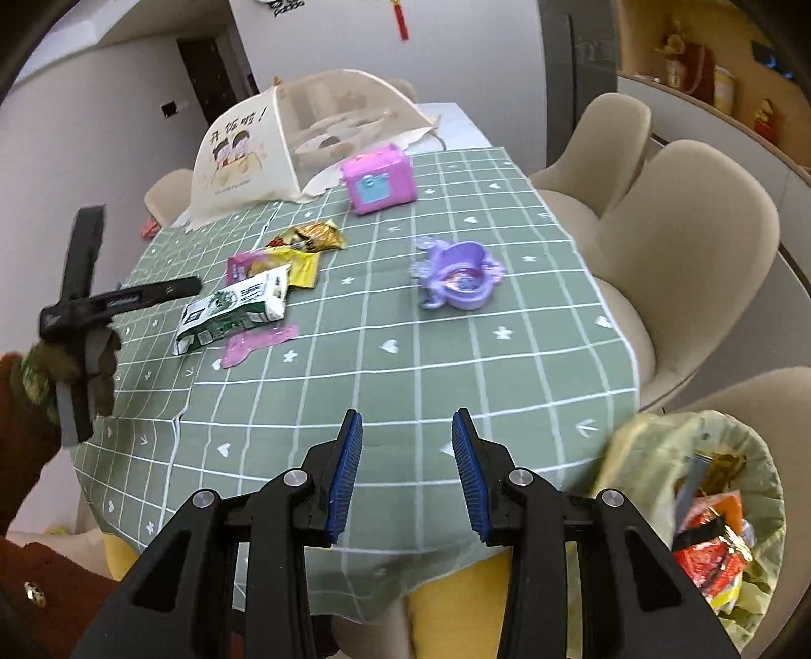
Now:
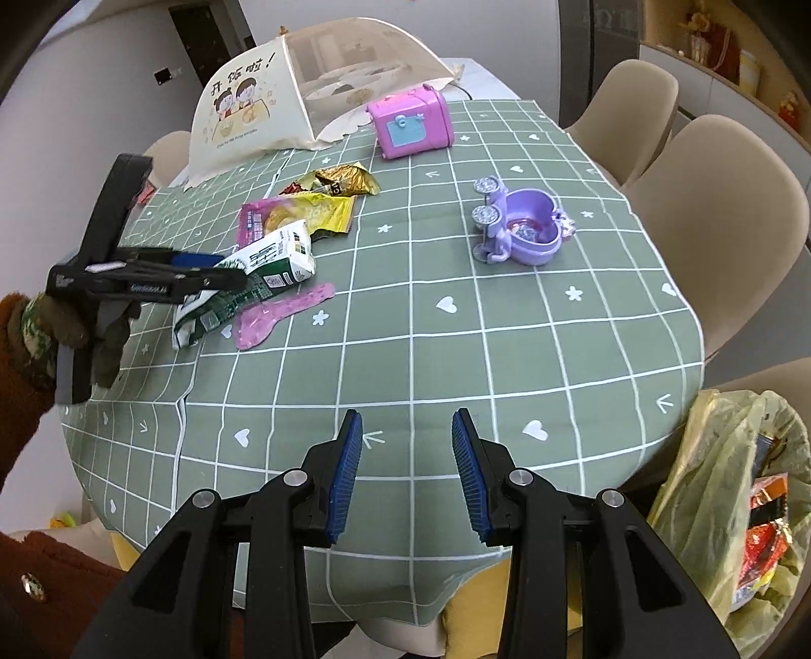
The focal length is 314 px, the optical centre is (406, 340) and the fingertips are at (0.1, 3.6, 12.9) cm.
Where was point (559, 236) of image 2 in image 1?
[489, 284]
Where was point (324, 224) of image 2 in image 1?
[294, 279]
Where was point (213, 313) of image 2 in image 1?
[208, 332]
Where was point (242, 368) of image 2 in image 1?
[227, 394]
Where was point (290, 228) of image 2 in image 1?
[274, 272]
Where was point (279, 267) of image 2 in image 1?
[258, 307]
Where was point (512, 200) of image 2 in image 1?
[450, 253]
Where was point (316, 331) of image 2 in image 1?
[286, 367]
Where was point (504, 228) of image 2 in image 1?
[438, 279]
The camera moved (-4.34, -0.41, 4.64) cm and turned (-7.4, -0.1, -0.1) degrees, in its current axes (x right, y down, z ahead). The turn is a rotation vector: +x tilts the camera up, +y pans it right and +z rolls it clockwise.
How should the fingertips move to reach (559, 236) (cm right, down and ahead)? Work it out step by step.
Match in image 1: (489, 284)
Lens distortion: too large to triangulate
Estimated depth ≈ 20.2 cm
Right of the camera ≈ 11.3 cm
Down from the camera ≈ -7.6 cm
Offset = (right, down, depth) - fingertips = (11.3, -7.6, 20.2) - (0.1, 3.6, 12.9) = (11.2, -11.2, 7.3) cm
Between the fingers? no
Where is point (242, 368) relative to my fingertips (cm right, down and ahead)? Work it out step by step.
Match in image 1: (227, 394)
Lens distortion: too large to triangulate
Estimated depth ≈ 23.2 cm
Right of the camera ≈ -13.5 cm
Down from the camera ≈ 2.3 cm
Offset = (right, down, depth) - fingertips = (-13.5, 2.3, 23.2) - (0.1, 3.6, 12.9) = (-13.6, -1.3, 10.3) cm
Between the fingers? no
